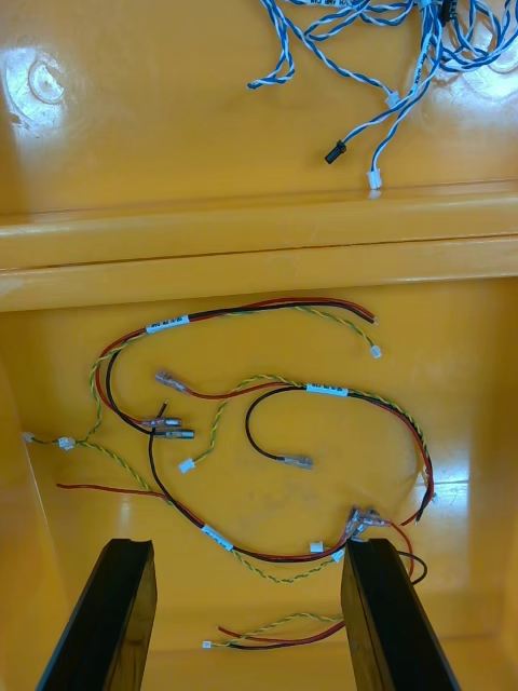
Q: I'd like the distance from the camera to the point at (142, 58).
A: The point at (142, 58) sits about 7.4 inches away.
Q: Can you tell if the point at (480, 58) is more than 10 inches away from the camera? Return a boolean.
A: False
Q: Could you work out the distance between the point at (172, 544) and the point at (142, 58)?
A: Around 10.6 inches, point to point.
Q: How far off is the point at (480, 58) from the point at (338, 82)?
A: That's roughly 2.5 inches.
Q: What's the as-the-crow-flies distance from the point at (178, 420) to the point at (222, 333)?
A: Approximately 2.3 inches.
